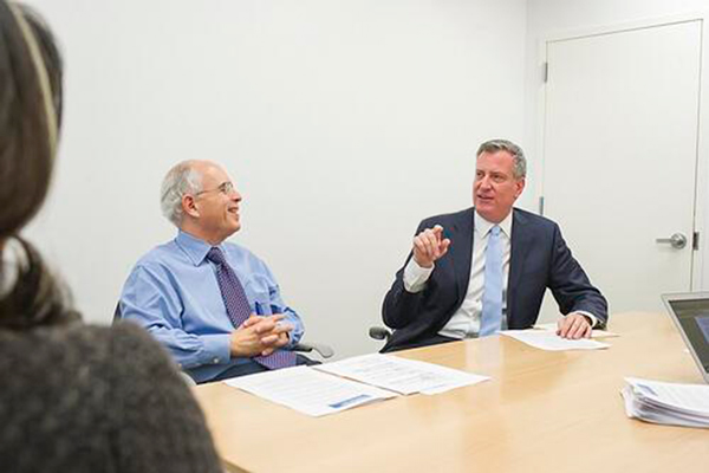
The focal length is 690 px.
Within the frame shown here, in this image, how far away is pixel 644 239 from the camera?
4.06 m

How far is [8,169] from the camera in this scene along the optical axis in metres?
0.51

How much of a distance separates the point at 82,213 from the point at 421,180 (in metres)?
1.93

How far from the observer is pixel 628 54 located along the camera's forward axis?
409 centimetres

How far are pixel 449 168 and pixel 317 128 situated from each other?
1042mm

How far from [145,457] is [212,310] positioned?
192 cm

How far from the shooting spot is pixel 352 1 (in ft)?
11.4

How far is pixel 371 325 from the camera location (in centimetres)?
371

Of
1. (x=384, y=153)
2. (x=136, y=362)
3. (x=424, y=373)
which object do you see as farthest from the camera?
(x=384, y=153)

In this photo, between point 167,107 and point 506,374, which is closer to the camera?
point 506,374

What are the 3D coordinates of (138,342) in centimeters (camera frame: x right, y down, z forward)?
(-17, 8, 54)

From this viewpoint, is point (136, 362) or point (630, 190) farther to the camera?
point (630, 190)

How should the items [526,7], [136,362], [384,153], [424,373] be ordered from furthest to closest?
[526,7] > [384,153] > [424,373] > [136,362]

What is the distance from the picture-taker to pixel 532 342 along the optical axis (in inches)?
89.2

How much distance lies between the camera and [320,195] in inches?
133

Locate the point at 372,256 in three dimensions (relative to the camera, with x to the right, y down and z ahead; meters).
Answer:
(0.10, 0.10, 3.69)

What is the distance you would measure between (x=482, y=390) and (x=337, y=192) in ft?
6.32

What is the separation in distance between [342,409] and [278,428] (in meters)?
0.17

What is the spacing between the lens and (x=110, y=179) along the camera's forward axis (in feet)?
8.71

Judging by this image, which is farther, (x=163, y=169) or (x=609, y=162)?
(x=609, y=162)

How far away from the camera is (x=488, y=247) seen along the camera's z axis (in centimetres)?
284

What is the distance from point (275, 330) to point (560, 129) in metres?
2.81

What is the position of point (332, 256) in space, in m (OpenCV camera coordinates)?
(-0.11, 0.10, 3.48)
